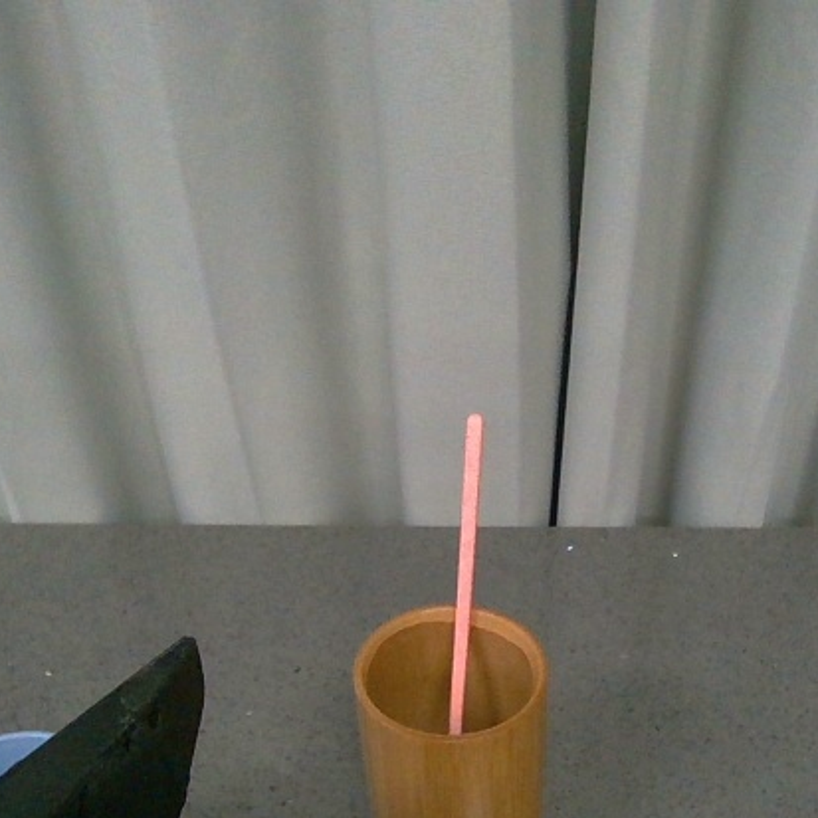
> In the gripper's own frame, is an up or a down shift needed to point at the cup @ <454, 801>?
Down
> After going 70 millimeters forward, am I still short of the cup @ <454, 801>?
Yep
